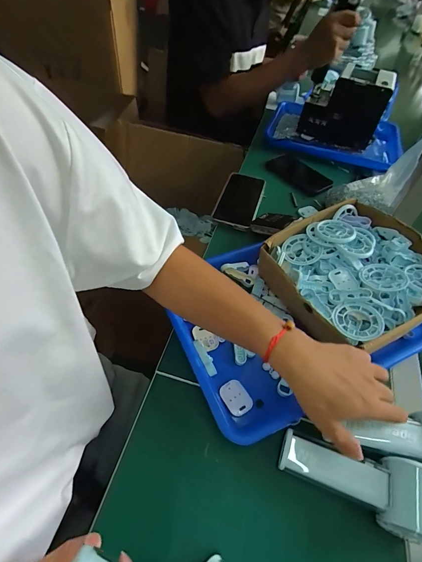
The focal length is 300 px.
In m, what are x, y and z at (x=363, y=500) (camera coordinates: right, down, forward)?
(0.147, 0.211, 0.295)

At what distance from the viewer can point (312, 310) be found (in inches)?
14.80

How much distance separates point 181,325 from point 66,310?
0.607 feet

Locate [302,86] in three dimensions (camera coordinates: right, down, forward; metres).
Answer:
(0.264, -0.560, 0.869)

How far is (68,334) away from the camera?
250 millimetres

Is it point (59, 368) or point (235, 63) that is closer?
point (59, 368)

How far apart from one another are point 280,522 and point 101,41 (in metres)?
1.513

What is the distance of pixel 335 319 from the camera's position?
37.3cm

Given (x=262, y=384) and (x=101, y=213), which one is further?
(x=262, y=384)

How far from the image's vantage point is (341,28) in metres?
0.625

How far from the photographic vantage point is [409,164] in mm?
511

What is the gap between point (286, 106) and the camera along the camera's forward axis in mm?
883

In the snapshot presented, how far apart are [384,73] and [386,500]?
82.9 centimetres

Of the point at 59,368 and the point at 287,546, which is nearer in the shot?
the point at 59,368

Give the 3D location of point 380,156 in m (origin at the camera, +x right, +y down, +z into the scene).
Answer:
(0.396, -0.290, 0.709)

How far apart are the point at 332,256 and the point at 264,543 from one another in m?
0.341

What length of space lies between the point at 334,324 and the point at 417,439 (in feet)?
0.452

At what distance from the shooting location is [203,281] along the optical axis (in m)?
0.322

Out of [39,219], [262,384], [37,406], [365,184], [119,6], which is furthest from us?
[119,6]

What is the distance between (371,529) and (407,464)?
72 millimetres

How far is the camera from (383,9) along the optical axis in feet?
5.246

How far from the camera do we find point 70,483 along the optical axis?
1.022ft

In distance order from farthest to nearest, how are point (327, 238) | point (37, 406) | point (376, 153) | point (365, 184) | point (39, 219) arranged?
point (376, 153) > point (365, 184) > point (327, 238) > point (37, 406) > point (39, 219)
